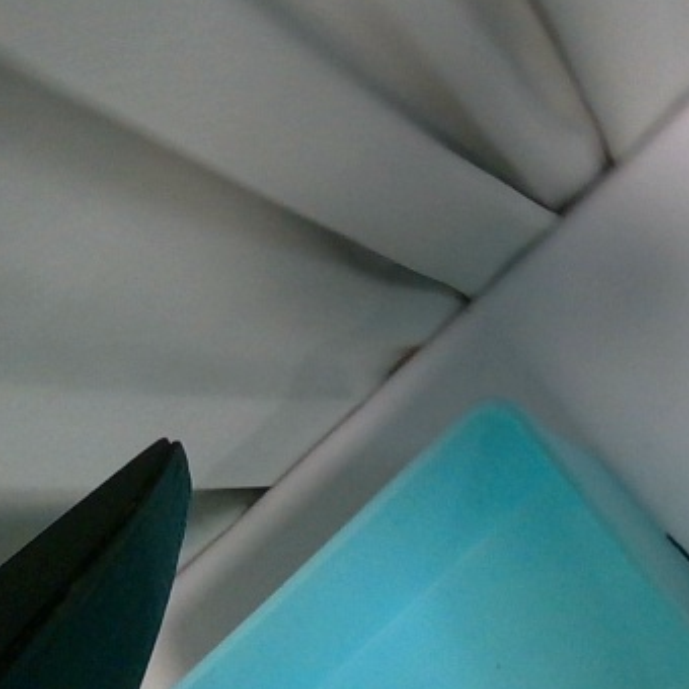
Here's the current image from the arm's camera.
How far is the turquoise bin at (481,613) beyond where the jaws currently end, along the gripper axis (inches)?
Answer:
Looks like 5.6in.
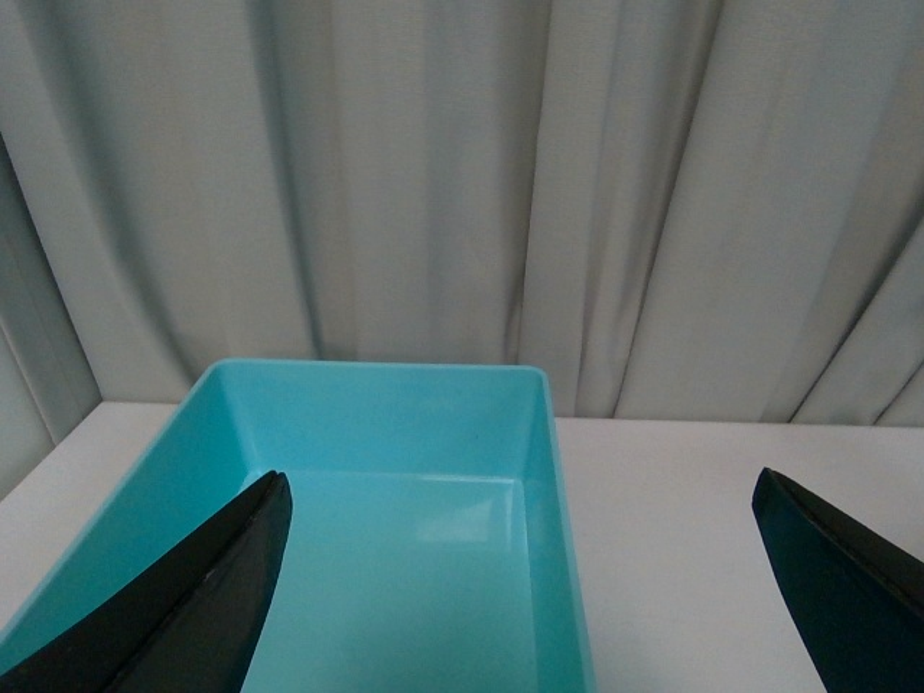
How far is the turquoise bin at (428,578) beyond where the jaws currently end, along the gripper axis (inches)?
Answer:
Looks like 7.0in.
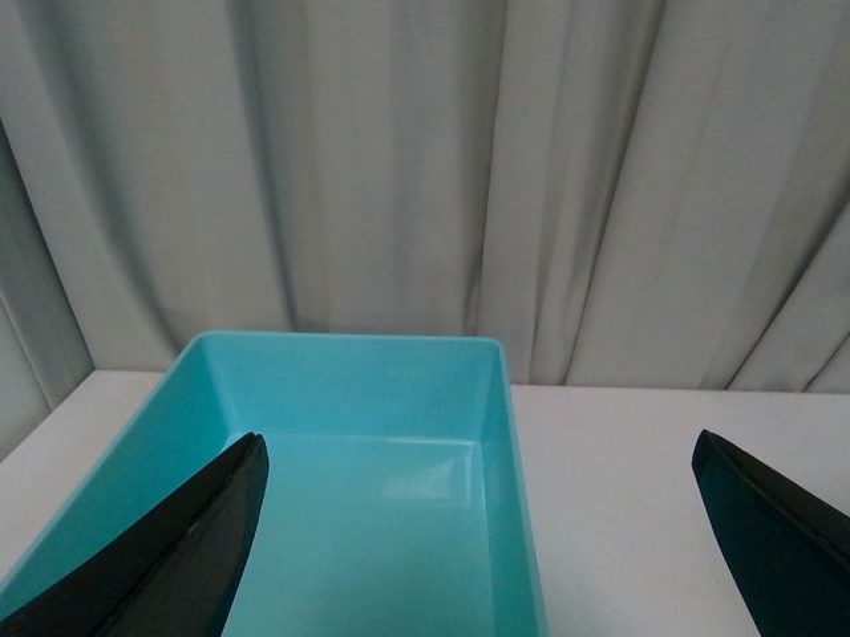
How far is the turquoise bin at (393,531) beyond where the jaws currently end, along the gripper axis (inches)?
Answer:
Looks like 7.0in.
